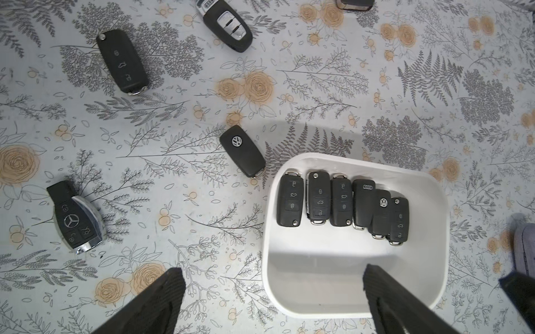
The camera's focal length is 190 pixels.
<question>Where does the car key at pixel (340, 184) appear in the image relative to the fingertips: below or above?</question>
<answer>Above</answer>
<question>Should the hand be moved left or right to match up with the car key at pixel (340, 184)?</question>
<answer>Right</answer>
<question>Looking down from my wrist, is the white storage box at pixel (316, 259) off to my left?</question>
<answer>No</answer>
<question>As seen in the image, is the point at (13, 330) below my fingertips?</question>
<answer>Yes</answer>
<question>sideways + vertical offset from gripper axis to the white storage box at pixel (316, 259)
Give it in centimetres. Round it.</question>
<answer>7 centimeters to the right, then 14 centimeters down</answer>
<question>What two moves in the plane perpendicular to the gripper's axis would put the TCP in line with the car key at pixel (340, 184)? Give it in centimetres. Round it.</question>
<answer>10 centimeters to the right, then 5 centimeters down</answer>
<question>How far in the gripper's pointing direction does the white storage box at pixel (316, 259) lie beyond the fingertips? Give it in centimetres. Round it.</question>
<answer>12 centimeters</answer>
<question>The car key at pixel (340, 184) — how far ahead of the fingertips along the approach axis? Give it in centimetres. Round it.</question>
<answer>17 centimeters</answer>
